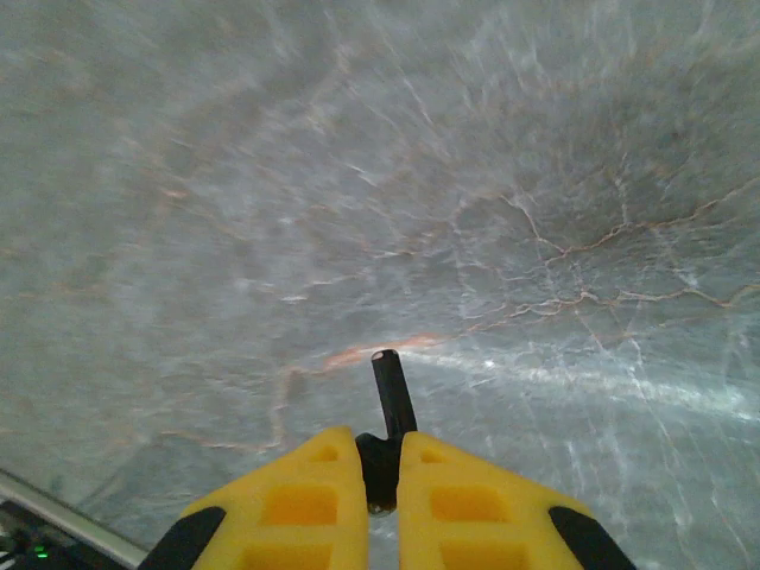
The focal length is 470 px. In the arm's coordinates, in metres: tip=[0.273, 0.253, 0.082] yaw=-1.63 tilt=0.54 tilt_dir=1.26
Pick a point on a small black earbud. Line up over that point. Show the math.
Small black earbud: at (391, 398)
Where the gripper would land: (491, 332)
Offset right in the image ≈ -0.008 m
Offset up in the image ≈ 0.003 m
Image right, in the arm's axes = (cos(yaw), sin(yaw)) = (cos(-1.63), sin(-1.63)) = (-0.059, -0.998)
Image up, in the arm's axes = (-sin(yaw), cos(yaw)) = (0.998, -0.059)
Move = offset right * image right + offset up * image up = -0.008 * (-0.059, -0.998) + 0.003 * (0.998, -0.059) = (0.003, 0.008) m
New position = tip + move = (0.273, 0.253) + (0.003, 0.008) = (0.276, 0.261) m
Length of the move = sqrt(0.003^2 + 0.008^2) = 0.009 m
Already lined up (within 0.02 m)? 0.009 < 0.02, so yes
